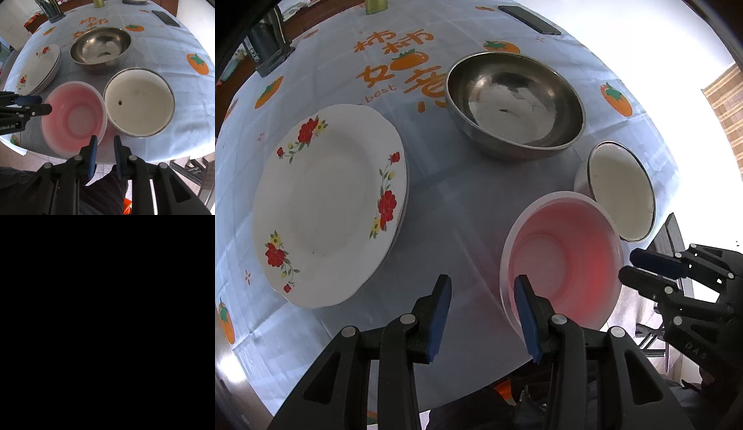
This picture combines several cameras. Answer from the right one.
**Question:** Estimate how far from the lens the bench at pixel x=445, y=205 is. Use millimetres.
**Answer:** 179 millimetres

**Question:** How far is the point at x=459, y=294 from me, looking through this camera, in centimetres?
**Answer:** 17 centimetres

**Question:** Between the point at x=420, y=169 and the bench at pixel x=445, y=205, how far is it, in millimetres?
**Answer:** 43 millimetres

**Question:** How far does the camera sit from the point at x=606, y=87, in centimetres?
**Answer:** 26 centimetres

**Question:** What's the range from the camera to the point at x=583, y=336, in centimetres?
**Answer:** 6 centimetres

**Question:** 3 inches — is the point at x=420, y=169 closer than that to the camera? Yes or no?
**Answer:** No

